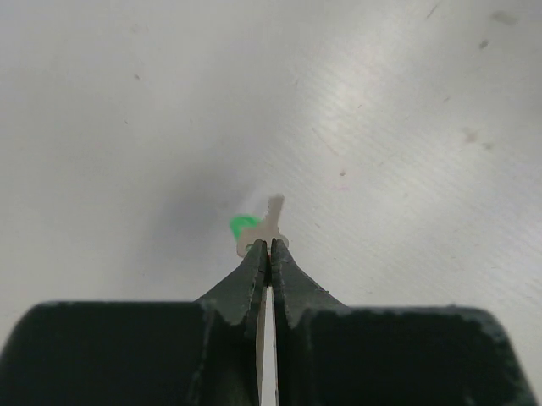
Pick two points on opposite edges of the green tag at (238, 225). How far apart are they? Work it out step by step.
Actual span ~ 1.8 cm
Opposite edges: (231, 231), (252, 215)
Apparent span = sqrt((252 - 231)**2 + (231 - 215)**2) = 26 px
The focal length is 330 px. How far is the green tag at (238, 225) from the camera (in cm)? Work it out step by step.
Depth = focal length * actual span / apparent span = 330 * 1.8 / 26 = 22.8 cm
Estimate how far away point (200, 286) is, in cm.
24.4
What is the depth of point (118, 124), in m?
0.219
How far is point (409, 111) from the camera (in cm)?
20.6
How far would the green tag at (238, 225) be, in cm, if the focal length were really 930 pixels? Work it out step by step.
Depth = focal length * actual span / apparent span = 930 * 1.8 / 26 = 64.4 cm
